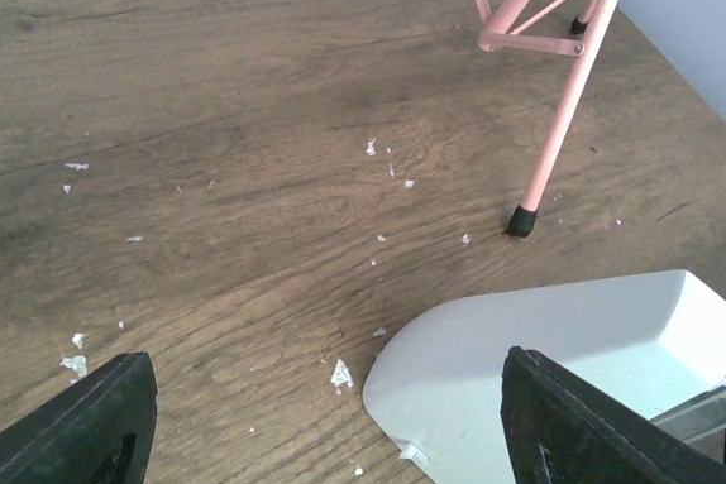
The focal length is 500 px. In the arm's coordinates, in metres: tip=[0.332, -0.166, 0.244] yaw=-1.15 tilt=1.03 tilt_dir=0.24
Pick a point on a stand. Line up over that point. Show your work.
Stand: pixel (592, 22)
Where the gripper would land: (221, 469)
Offset right in the picture: about 0.226 m
Offset up in the picture: about 0.280 m
Picture right, in the arm's axes = (cos(yaw), sin(yaw)) = (cos(-1.15), sin(-1.15)) = (0.408, -0.913)
Picture up, in the arm's axes = (-sin(yaw), cos(yaw)) = (0.913, 0.408)
Move = offset right * picture right + offset up * picture up = 0.226 * (0.408, -0.913) + 0.280 * (0.913, 0.408) = (0.348, -0.092) m
Goal = tip + move = (0.332, -0.166) + (0.348, -0.092) = (0.680, -0.258) m
Length of the move = sqrt(0.348^2 + (-0.092)^2) = 0.360 m
Lined up before the move (within 0.02 m)? 0.360 >= 0.02, so no
